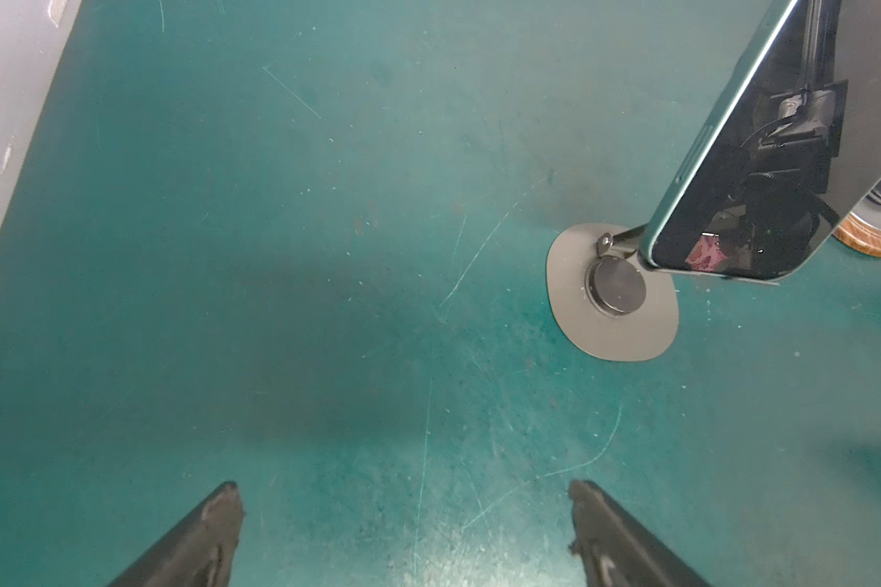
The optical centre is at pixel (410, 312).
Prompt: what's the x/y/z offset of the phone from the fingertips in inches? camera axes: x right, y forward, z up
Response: 5.3, 1.9, 3.3

